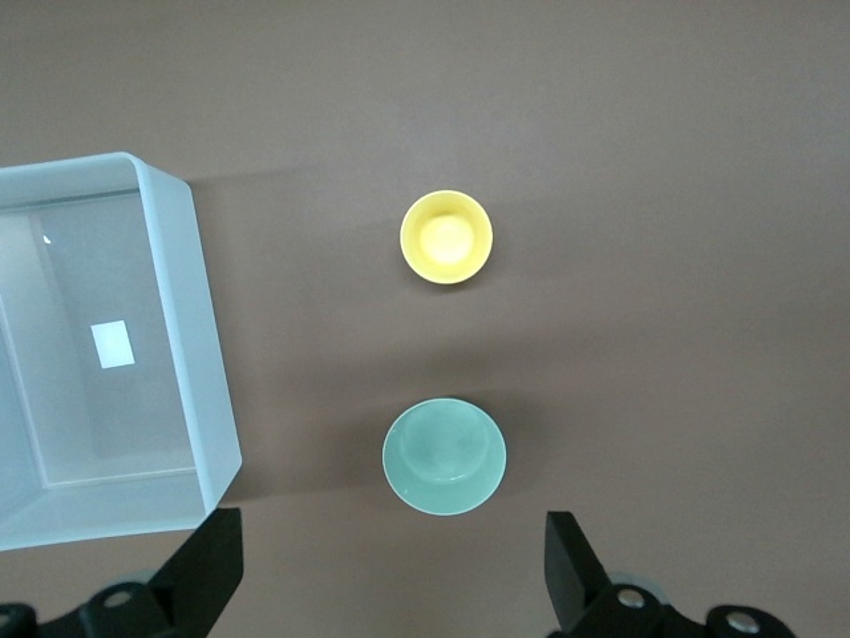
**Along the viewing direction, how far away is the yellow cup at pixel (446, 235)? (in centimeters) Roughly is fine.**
About 51 cm.

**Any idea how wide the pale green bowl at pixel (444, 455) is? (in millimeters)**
About 126 mm.

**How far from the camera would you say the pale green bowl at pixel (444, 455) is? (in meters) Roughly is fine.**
About 0.55 m.

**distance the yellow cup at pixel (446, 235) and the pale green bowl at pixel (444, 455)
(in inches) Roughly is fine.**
About 9 in.

